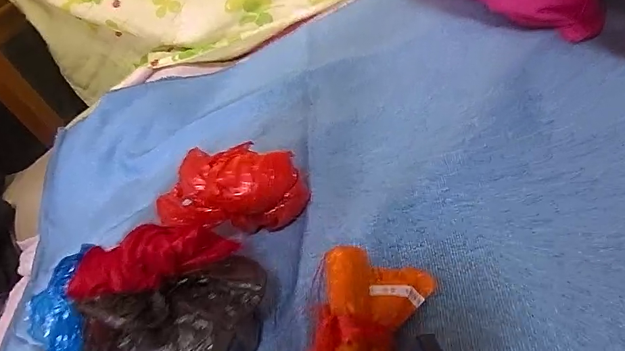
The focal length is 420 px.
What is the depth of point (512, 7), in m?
0.27
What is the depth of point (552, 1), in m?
0.24
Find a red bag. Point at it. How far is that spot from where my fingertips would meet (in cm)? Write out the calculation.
Where the fingertips would meet: at (326, 345), depth: about 12.9 cm
Red bag: at (239, 185), depth: about 24.2 cm
Forward = object depth - fingertip depth = 24.2 - 12.9 = 11.3 cm
Right of the fingertips: about -5.1 cm
Down from the fingertips: about -6.3 cm
Total distance = sqrt(forward^2 + right^2 + down^2) = sqrt(11.3^2 + (-5.1)^2 + (-6.3)^2) = 13.9 cm
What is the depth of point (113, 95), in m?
0.58
